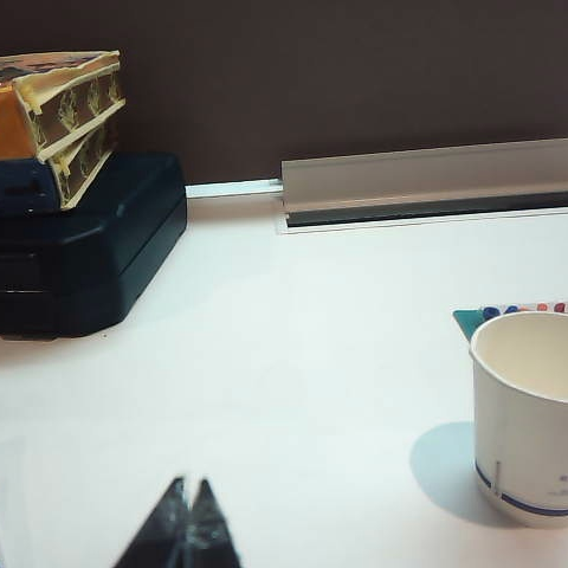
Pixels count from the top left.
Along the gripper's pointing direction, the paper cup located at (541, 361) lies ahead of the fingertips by 6 in.
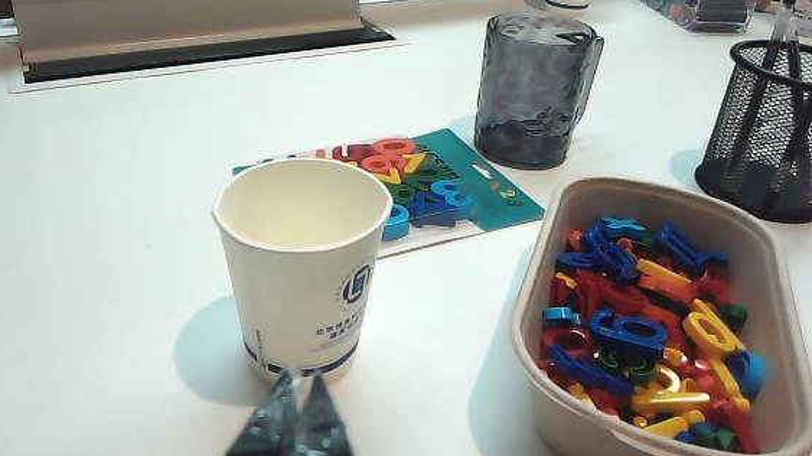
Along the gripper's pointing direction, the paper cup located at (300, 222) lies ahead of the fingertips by 7 in.
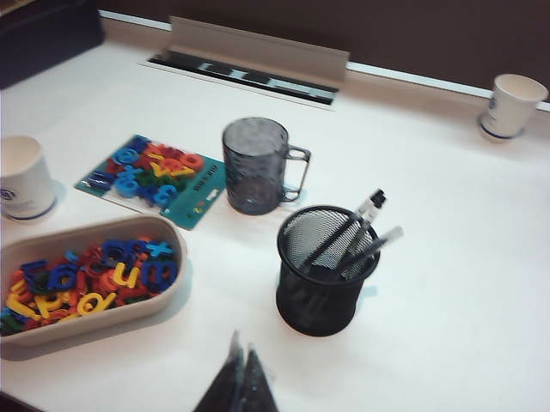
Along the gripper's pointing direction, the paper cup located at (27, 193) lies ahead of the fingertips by 12 in.
